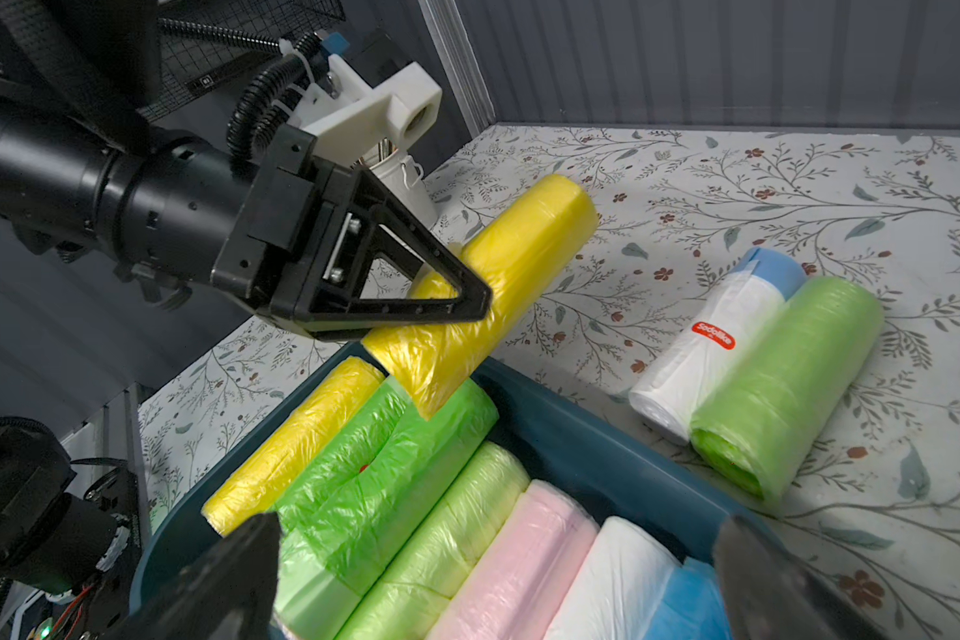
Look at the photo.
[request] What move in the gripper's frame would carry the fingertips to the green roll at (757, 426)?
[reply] Right by 13.4cm / down by 7.6cm / forward by 11.7cm.
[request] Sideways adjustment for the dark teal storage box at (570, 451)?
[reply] Right by 4.2cm.
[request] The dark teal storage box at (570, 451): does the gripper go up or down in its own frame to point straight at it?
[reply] Down.
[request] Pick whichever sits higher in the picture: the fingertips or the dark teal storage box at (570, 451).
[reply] The dark teal storage box at (570, 451).
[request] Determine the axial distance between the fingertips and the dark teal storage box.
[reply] Approximately 14.3cm.
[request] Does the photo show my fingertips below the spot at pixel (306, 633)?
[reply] No.
